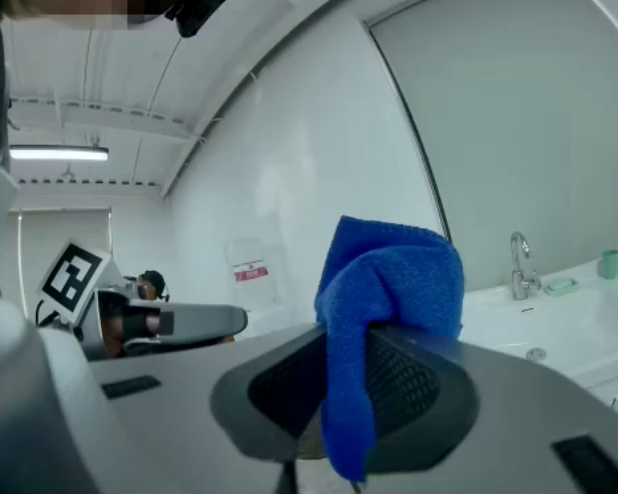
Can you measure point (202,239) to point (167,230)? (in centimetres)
156.6 centimetres.
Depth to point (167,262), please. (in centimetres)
320.2 centimetres.
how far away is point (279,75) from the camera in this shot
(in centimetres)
124.8 centimetres.
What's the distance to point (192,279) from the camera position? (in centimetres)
269.2 centimetres.
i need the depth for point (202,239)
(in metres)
2.309 metres.
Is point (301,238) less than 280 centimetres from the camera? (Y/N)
Y.
